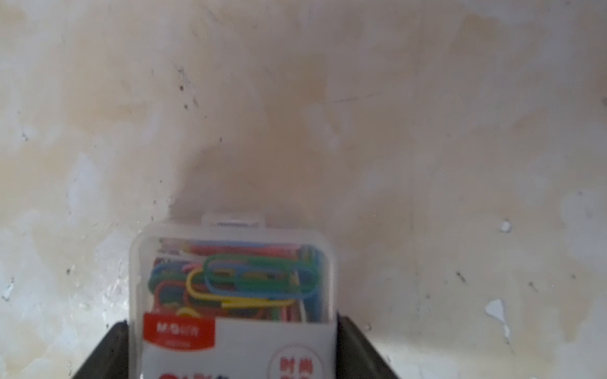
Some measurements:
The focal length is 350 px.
> Please report the distance between the lens and the bench at column 228, row 55.
approximately 0.102 metres
> What is the direct line distance between the spot at pixel column 198, row 99 and the bench at column 228, row 55?
approximately 0.016 metres
> From the camera, how far is the spot at pixel column 399, row 23?
approximately 0.105 metres
> Based on this photo, what's the distance between the spot at pixel column 411, row 122 and the spot at pixel column 196, row 274?
approximately 0.074 metres
> Depth reading at the spot at pixel column 198, row 99?
approximately 0.104 metres
> For this image, is the spot at pixel column 50, row 180 less than 0.07 metres away from the camera? Yes or no?
no
